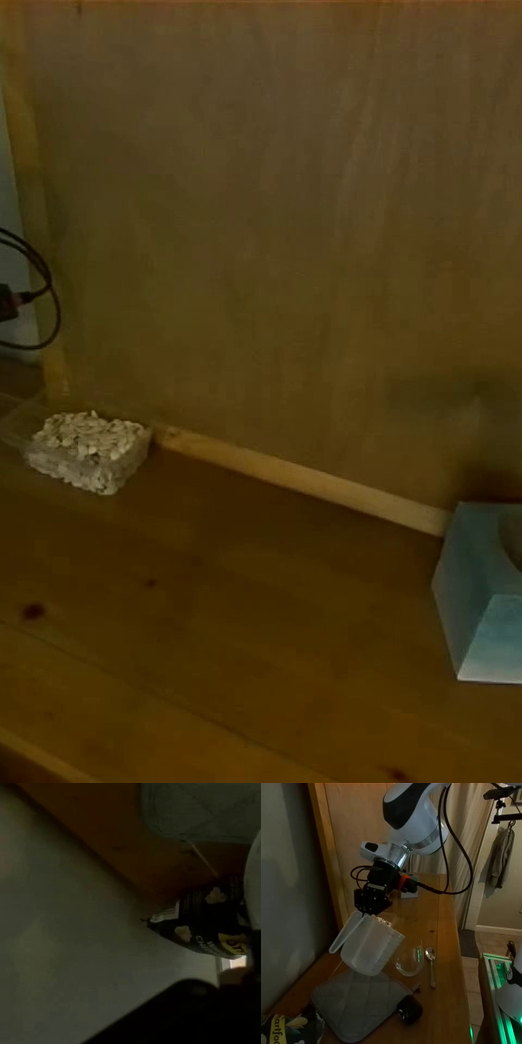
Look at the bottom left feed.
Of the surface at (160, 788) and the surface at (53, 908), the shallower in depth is the surface at (160, 788).
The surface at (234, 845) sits 39.8 cm from the camera.
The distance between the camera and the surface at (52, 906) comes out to 41.2 cm.
